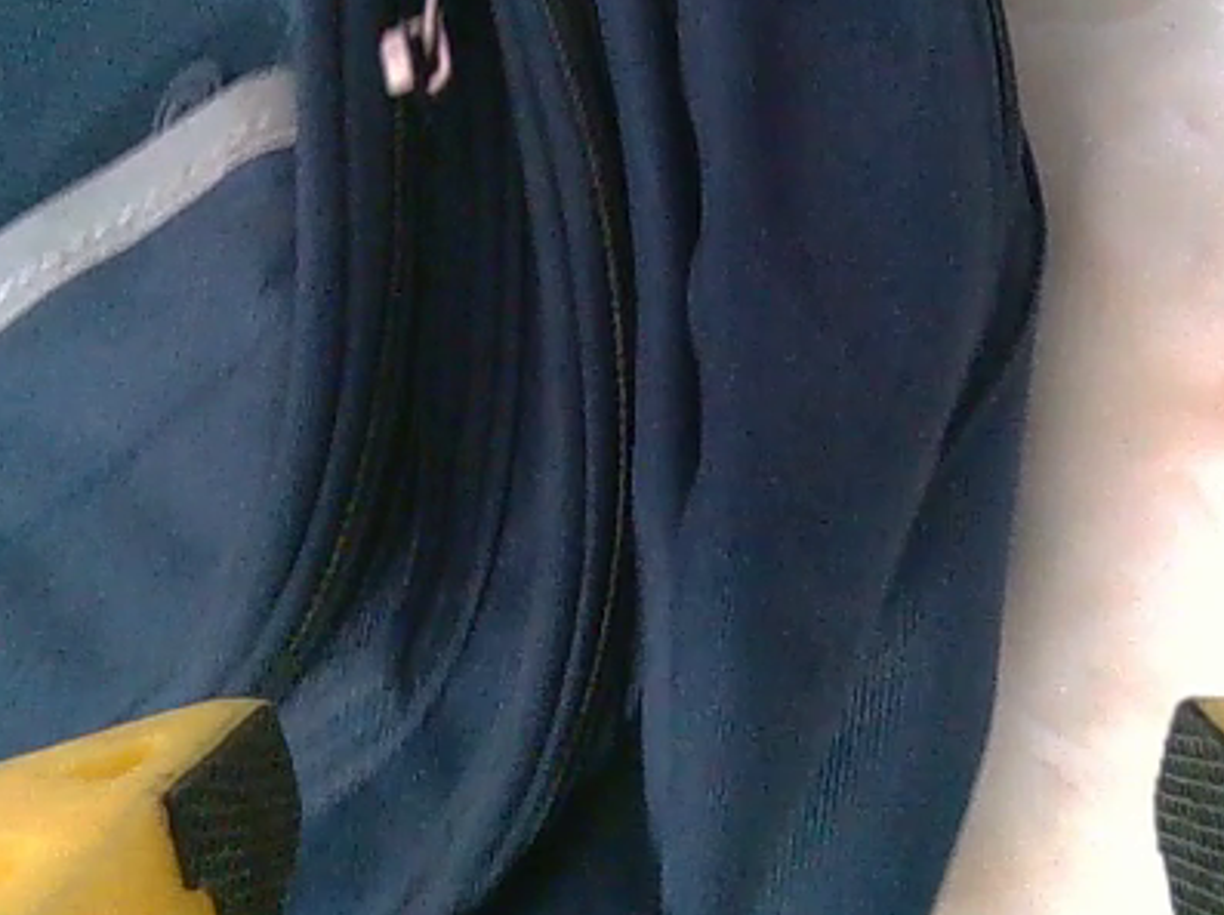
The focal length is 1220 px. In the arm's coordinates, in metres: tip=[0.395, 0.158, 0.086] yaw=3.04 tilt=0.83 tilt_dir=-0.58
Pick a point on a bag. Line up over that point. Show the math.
Bag: pixel (390, 220)
Where the gripper would land: (1159, 546)
Offset right in the picture ≈ -0.074 m
Offset up in the picture ≈ 0.040 m
Picture right, in the arm's axes = (cos(yaw), sin(yaw)) = (cos(3.04), sin(3.04)) = (-0.995, 0.101)
Picture up, in the arm's axes = (-sin(yaw), cos(yaw)) = (-0.101, -0.995)
Move = offset right × picture right + offset up × picture up = -0.074 × (-0.995, 0.101) + 0.040 × (-0.101, -0.995) = (0.070, -0.047) m
Target = tip + move = (0.395, 0.158) + (0.070, -0.047) = (0.465, 0.111) m
Distance to move = √(0.070² + (-0.047)²) = 0.084 m
Lined up to begin with (within 0.02 m)? 0.084 ≥ 0.02, so no
